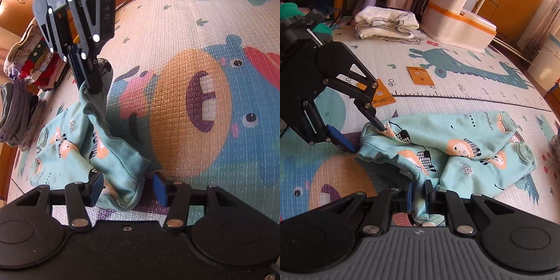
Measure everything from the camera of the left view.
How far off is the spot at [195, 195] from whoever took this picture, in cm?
9.2 cm
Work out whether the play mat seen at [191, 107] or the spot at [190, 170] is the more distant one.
The play mat seen at [191, 107]
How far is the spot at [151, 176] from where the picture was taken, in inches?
6.8 in
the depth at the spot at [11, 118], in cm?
48.6 cm
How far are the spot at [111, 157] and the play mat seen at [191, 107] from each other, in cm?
10.7 cm
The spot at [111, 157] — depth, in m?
0.181 m
